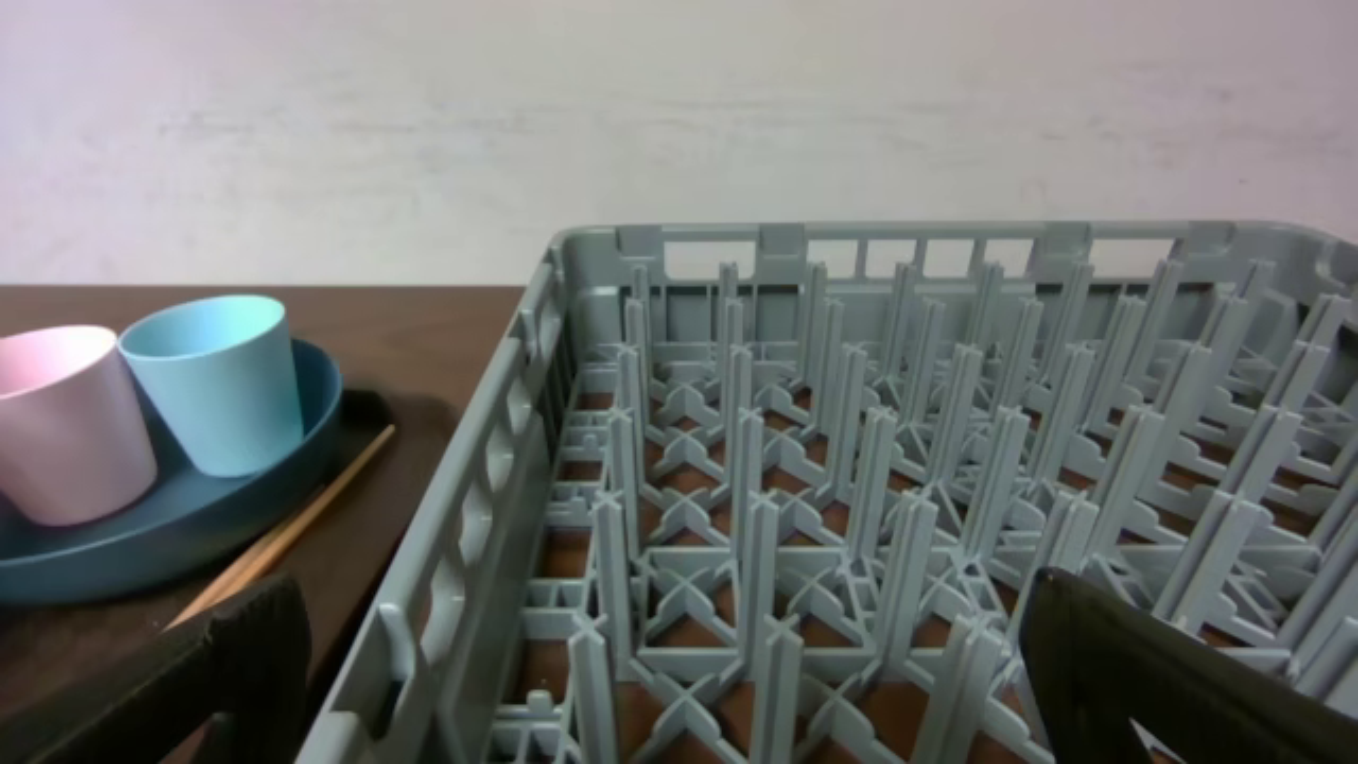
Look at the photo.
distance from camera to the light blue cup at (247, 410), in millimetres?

352 millimetres

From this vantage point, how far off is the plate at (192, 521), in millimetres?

289 millimetres

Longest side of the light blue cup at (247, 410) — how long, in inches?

3.8 inches

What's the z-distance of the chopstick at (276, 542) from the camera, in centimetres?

33.1 centimetres

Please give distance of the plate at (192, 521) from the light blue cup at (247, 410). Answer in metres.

0.078 metres

